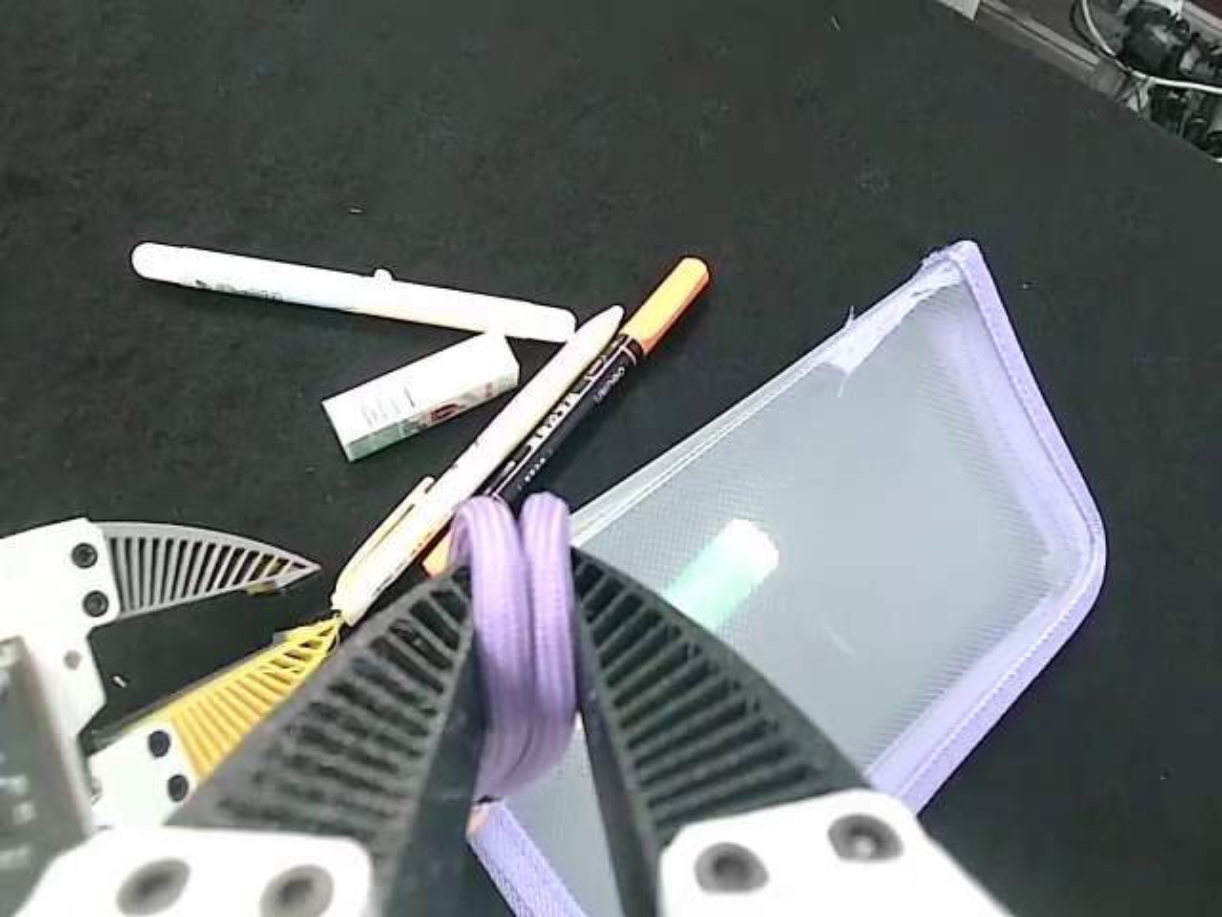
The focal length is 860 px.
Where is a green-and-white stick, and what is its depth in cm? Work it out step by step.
Location: (716, 574)
Opposite edges: (700, 550), (750, 597)
Size in pixels = sqrt((750 - 700)^2 + (597 - 550)^2) = 69 px
Real size: about 2.1 cm
Distance from the camera = focal length * real size / size in pixels = 860 * 2.1 / 69 = 26.2 cm
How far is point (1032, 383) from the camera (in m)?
0.304
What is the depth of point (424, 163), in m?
0.316
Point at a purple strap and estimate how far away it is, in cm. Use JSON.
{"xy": [516, 652], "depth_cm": 11.9}
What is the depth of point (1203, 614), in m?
0.281
